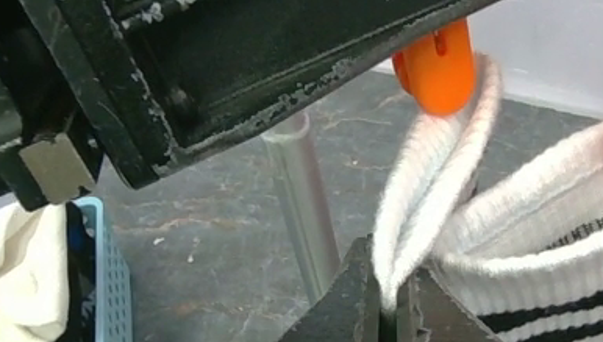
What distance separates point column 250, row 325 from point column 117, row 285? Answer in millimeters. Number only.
116
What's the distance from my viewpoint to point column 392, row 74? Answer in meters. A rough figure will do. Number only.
0.80
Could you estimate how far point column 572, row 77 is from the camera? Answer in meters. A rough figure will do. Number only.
0.68
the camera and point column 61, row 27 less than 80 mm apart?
no
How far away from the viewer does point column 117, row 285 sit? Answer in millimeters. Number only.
586
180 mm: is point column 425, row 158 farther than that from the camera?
no
